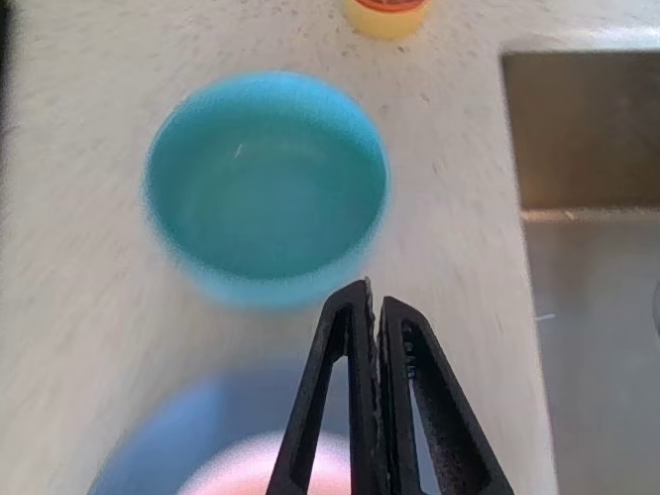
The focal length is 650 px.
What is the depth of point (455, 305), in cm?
31.2
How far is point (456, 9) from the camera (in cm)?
36.3
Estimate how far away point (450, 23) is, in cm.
35.9
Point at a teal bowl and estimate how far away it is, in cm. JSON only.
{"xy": [268, 166], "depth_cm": 31.2}
